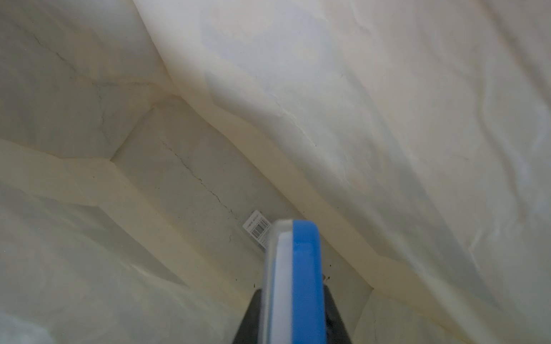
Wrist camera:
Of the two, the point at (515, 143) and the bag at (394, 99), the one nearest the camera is the point at (515, 143).
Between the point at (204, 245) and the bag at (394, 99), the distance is 24 centimetres.
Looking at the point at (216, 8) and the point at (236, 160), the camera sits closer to the point at (216, 8).
